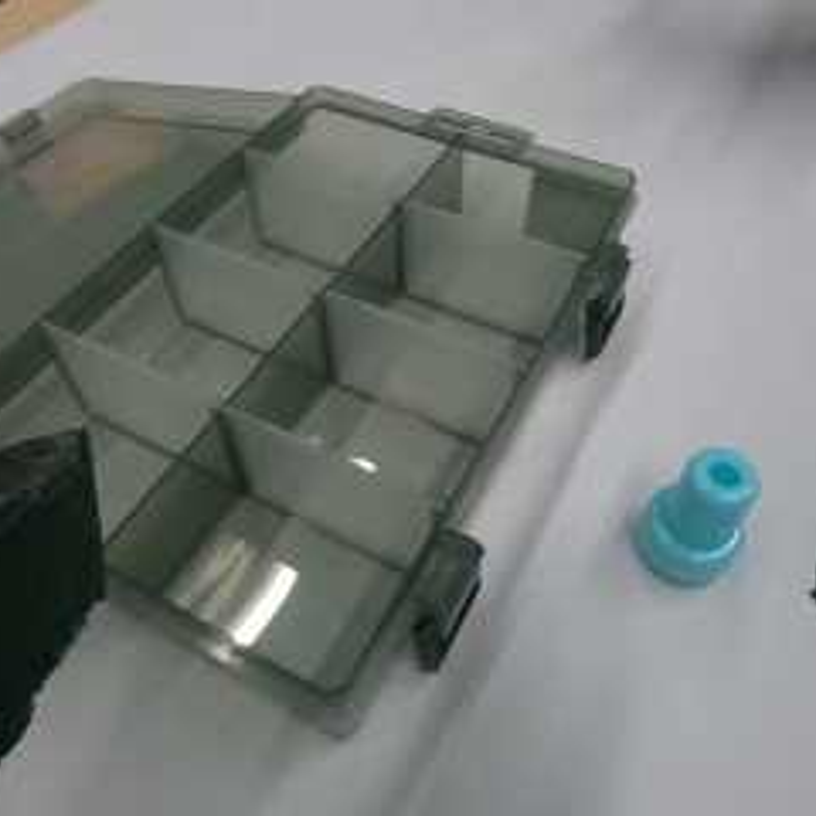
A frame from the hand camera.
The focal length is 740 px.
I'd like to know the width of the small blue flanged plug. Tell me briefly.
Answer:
The small blue flanged plug: about 2.5cm.
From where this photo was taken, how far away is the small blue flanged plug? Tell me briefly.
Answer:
18.6cm.
